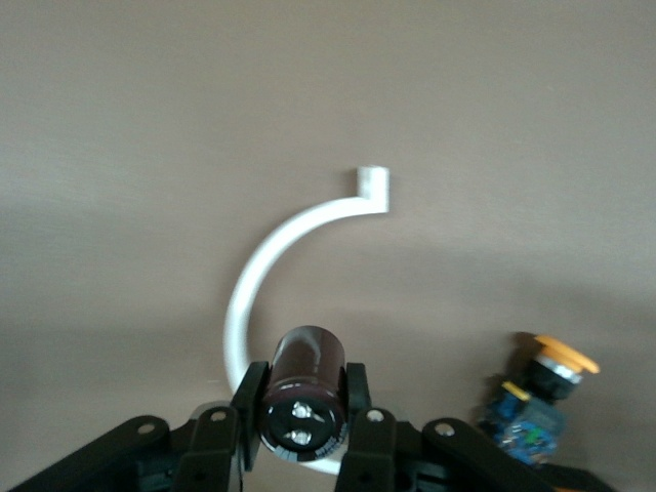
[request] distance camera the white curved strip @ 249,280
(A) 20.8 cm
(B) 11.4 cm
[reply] A
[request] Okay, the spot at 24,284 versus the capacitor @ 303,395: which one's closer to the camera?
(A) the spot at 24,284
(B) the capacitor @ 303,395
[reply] B
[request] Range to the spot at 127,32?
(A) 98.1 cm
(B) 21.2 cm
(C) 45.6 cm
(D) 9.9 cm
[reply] B
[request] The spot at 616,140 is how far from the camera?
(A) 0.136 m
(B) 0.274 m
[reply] B
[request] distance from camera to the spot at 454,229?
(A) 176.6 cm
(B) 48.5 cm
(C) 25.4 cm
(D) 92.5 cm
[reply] C
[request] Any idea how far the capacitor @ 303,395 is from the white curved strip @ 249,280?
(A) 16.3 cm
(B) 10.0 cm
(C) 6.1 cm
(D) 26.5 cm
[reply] B
